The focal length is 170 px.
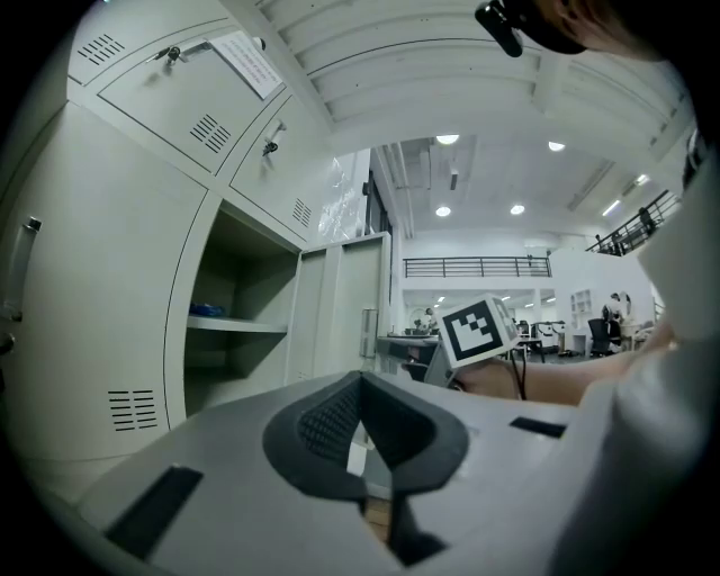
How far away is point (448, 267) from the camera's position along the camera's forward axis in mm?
6059

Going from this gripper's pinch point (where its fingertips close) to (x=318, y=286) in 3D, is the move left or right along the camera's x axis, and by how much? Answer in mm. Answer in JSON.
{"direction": "left", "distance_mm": 102}

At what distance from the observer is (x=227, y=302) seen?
0.589 m

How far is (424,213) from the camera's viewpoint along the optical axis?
5.832 metres

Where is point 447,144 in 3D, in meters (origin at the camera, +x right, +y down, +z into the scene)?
(2.258, -3.646, 3.273)

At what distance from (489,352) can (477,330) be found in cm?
2.6

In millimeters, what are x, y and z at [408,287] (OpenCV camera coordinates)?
(1964, -16, 6439)

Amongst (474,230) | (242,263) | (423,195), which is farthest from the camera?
(474,230)

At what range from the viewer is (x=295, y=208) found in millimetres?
418

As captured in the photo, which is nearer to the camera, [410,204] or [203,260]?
[203,260]

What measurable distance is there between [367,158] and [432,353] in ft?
10.512

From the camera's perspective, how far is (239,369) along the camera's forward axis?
0.530 m

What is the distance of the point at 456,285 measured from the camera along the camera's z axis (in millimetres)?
5860

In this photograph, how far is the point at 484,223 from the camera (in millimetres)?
5580

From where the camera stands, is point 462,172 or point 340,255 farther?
point 462,172

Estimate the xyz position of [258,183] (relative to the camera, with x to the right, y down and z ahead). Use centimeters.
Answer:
(-21.4, -22.3, 30.1)

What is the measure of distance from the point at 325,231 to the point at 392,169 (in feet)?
15.098

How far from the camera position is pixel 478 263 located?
5618 mm

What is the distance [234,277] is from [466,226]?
770.2 centimetres

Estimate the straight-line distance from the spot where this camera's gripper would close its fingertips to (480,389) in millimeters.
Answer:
162

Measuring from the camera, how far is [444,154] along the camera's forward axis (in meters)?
3.529

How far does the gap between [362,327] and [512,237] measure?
809.5 centimetres

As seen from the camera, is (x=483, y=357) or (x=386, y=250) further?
(x=386, y=250)

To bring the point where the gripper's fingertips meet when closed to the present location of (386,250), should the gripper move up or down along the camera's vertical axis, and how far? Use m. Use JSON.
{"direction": "up", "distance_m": 0.131}

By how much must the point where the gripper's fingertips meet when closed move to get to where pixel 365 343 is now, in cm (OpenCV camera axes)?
(0.5, 5.6, 21.3)

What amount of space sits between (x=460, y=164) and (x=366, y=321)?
560.1 cm

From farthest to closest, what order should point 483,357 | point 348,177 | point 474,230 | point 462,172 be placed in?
point 474,230
point 462,172
point 348,177
point 483,357
